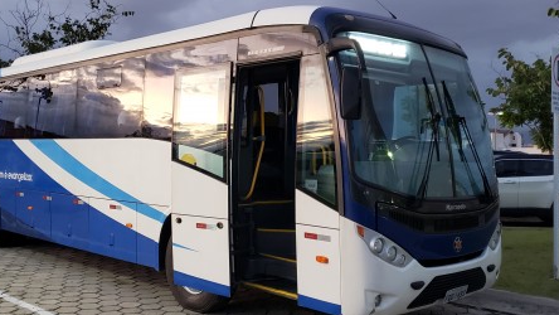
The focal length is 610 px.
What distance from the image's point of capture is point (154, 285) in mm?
7923

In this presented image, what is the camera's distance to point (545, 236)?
37.1ft

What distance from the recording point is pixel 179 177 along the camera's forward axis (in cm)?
646

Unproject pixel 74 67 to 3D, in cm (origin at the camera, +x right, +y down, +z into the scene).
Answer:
(-293, -129, 850)

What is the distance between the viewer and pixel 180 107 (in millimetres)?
6568

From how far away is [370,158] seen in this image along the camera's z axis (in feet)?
16.9

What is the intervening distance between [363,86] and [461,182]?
136cm

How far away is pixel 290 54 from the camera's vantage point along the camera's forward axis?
5616 millimetres

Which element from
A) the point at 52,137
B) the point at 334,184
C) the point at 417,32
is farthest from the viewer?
the point at 52,137

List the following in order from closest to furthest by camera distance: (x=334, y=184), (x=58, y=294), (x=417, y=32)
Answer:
(x=334, y=184) < (x=417, y=32) < (x=58, y=294)

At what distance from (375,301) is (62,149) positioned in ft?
17.7

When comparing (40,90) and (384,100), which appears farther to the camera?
(40,90)

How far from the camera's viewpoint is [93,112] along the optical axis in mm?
8014

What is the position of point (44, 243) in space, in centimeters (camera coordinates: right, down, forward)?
(-450, 165, 1141)

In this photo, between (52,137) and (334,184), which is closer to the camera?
(334,184)

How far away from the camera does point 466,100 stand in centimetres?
619

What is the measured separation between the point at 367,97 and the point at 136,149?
315 cm

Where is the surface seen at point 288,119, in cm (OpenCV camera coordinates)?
(10, -40, 628)

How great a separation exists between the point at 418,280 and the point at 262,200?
1.86 meters

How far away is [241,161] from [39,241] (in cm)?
708

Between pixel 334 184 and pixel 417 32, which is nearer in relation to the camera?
pixel 334 184

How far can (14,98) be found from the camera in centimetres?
991

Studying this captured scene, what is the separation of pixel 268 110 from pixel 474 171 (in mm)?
2107
